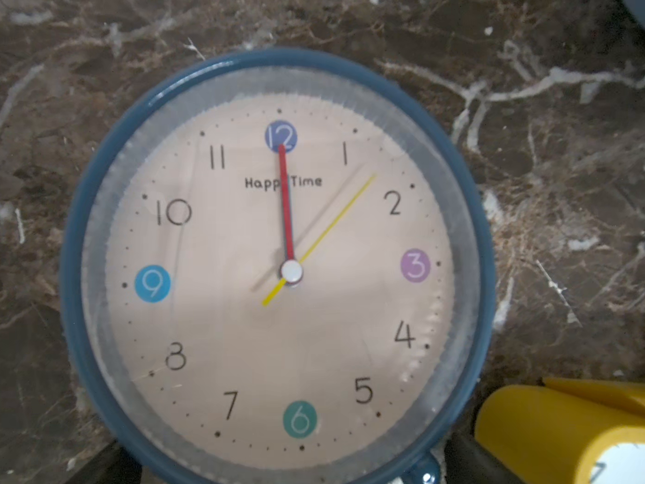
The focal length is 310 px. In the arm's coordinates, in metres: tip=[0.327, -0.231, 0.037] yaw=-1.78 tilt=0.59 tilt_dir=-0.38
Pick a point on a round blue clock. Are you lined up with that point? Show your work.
Round blue clock: pixel (279, 279)
Where the gripper would land: (292, 451)
Offset right in the image ≈ -0.004 m
Offset up in the image ≈ 0.049 m
Image right, in the arm's axes = (cos(yaw), sin(yaw)) = (cos(-1.78), sin(-1.78)) = (-0.208, -0.978)
Image up, in the arm's axes = (-sin(yaw), cos(yaw)) = (0.978, -0.208)
Move = offset right × image right + offset up × image up = -0.004 × (-0.208, -0.978) + 0.049 × (0.978, -0.208) = (0.049, -0.006) m
Goal = tip + move = (0.327, -0.231) + (0.049, -0.006) = (0.376, -0.237) m
Length of the move = √(0.049² + (-0.006)²) = 0.049 m
Lined up (within 0.02 m)? 0.049 ≥ 0.02, so no
